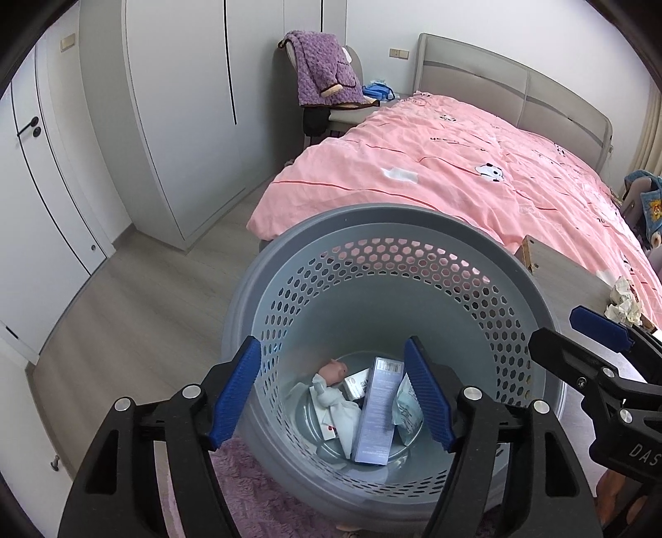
Operator: Tell me how far into the scene the spot at pixel column 163, row 380 sits, measured from the camera. Use cm. No need to be exact.
Robot: 72 cm
Operator: Could you work out the distance between the spot at pixel column 355, row 339 and the spot at pixel column 315, row 320? Use cm. No need to be exact.
Robot: 10 cm
Operator: How far apart, point to point, are the spot at pixel column 498, row 185 and the spot at pixel column 163, row 380? Use cm. No need to be exact.
Robot: 118 cm
Operator: At what distance from the camera does the spot at pixel column 295, row 467 appear? Use cm. No need to be exact.
Robot: 10 cm
Operator: At what distance from the camera does the spot at pixel column 355, row 339 appear? Use cm. No need to be exact.
Robot: 36 cm
Operator: Tell me the distance between the spot at pixel column 295, row 467 and the spot at pixel column 217, row 326. Use cm. No need to be exact.
Robot: 87 cm
Operator: which one is more distant the spot at pixel column 233, row 323 or the spot at pixel column 315, row 320
Robot: the spot at pixel column 315, row 320
Operator: The spot at pixel column 498, row 185 or the spot at pixel column 217, row 326: which one is farther away from the camera?
Robot: the spot at pixel column 217, row 326
